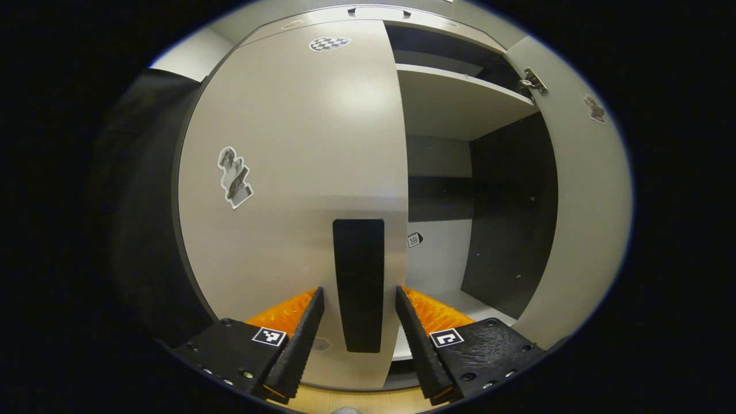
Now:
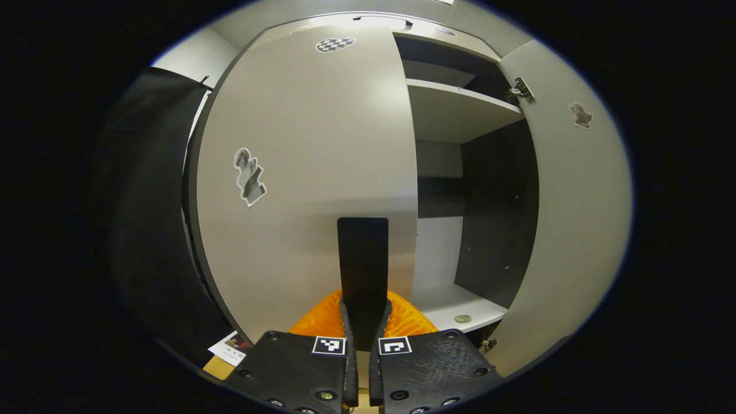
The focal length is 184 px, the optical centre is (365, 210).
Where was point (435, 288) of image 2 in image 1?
[440, 294]
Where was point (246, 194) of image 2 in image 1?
[231, 196]
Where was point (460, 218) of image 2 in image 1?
[468, 221]
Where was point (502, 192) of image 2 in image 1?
[515, 193]
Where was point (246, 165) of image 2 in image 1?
[231, 165]
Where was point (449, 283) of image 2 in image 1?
[456, 289]
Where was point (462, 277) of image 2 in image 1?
[470, 284]
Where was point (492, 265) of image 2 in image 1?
[502, 272]
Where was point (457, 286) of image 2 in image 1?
[464, 293]
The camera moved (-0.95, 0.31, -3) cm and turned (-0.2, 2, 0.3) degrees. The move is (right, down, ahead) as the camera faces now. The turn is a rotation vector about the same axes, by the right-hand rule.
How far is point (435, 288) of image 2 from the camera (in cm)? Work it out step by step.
In image 1: (440, 294)
Lens distortion: too large to triangulate
Depth ≈ 46.5 cm
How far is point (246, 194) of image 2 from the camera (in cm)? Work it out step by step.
In image 1: (231, 196)
Lens distortion: too large to triangulate
Depth ≈ 16.1 cm
